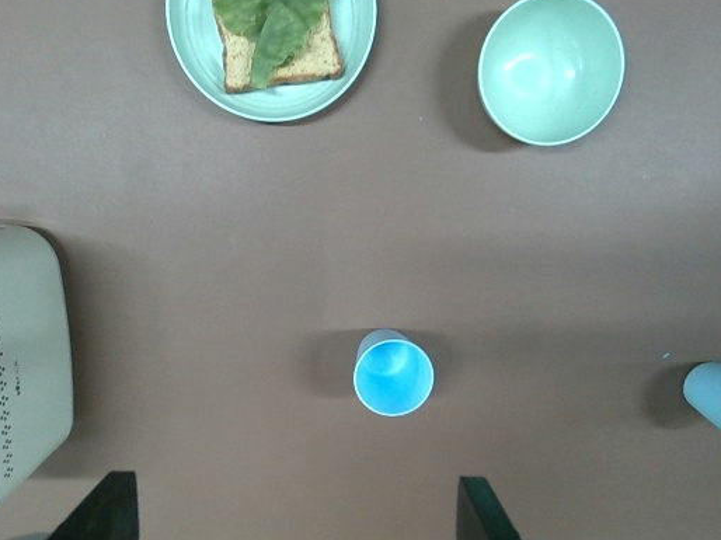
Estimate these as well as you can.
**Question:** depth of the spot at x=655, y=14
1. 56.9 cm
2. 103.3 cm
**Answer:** 1

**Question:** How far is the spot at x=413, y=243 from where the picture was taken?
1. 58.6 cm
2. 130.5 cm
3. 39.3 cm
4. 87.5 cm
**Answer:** 1

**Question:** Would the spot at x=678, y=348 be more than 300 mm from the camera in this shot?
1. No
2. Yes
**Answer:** 2

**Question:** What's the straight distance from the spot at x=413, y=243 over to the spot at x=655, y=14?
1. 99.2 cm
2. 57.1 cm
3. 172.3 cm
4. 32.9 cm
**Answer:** 4

